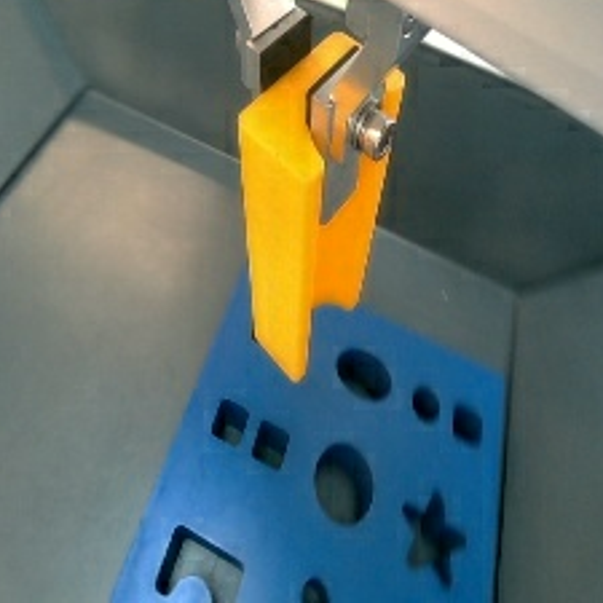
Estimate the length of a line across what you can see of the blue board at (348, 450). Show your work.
Real size ≈ 24.0 cm
Edges: (175, 441), (499, 459)
Size in the image = √((499 - 175)² + (459 - 441)²) = 324 px
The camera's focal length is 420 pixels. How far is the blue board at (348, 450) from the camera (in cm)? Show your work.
Depth = focal length · real size / size in the image = 420 · 24.0 / 324 = 31.1 cm
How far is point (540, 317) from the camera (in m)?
0.399
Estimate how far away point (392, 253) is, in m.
0.447
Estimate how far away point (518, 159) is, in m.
0.364
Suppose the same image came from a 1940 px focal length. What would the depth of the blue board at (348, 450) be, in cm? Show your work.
Depth = focal length · real size / size in the image = 1940 · 24.0 / 324 = 143.7 cm
